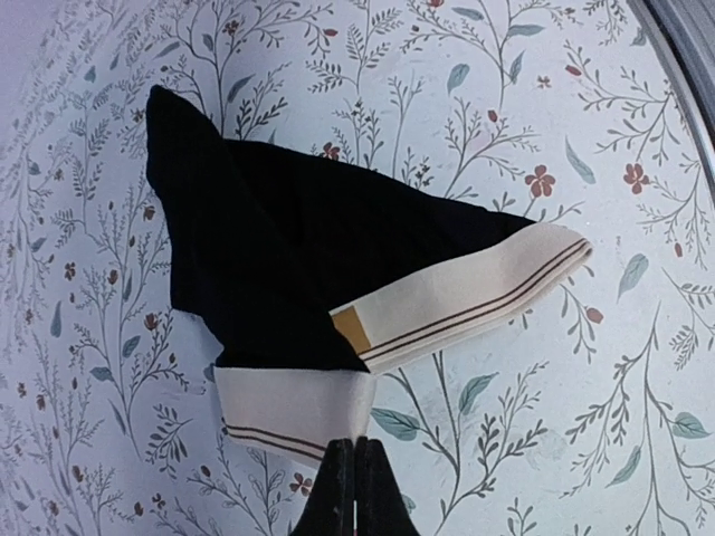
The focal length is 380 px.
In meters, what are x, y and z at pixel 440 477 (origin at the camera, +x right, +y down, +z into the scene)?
(0.045, 0.113, 0.175)

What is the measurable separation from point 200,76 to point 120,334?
0.673ft

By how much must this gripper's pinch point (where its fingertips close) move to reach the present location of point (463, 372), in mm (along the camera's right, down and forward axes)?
(55, 4, 89)

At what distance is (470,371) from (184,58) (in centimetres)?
31.7

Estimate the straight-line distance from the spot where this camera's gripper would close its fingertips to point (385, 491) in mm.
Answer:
28

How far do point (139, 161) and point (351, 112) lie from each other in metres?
0.170

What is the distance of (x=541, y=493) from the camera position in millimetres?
160

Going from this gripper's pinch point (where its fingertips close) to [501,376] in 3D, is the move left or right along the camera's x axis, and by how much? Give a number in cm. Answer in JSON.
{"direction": "right", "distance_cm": 7.4}

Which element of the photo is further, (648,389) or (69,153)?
(69,153)

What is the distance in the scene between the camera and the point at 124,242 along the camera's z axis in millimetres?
246

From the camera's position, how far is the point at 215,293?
20.1cm

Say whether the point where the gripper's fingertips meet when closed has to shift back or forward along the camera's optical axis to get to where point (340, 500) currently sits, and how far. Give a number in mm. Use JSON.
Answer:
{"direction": "back", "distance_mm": 29}

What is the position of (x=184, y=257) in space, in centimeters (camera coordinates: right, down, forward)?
(-10.6, -0.3, 22.2)

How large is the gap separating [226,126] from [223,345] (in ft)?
0.485

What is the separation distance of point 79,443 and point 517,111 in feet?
1.308

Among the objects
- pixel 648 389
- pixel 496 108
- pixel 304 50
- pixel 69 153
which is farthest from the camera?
pixel 69 153

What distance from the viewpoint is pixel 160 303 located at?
0.230 m

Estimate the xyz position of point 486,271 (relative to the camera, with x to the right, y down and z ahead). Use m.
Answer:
(0.066, 0.005, 0.182)

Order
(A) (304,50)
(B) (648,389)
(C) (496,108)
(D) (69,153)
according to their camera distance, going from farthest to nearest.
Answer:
1. (D) (69,153)
2. (A) (304,50)
3. (C) (496,108)
4. (B) (648,389)

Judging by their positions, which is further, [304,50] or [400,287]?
[304,50]

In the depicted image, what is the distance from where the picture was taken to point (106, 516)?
0.700ft

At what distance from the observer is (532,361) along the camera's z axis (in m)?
0.175

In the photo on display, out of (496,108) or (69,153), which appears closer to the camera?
(496,108)

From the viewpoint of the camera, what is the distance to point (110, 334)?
0.236 meters

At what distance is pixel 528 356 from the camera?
0.176 metres

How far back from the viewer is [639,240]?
6.74 inches

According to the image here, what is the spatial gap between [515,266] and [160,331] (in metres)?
0.218
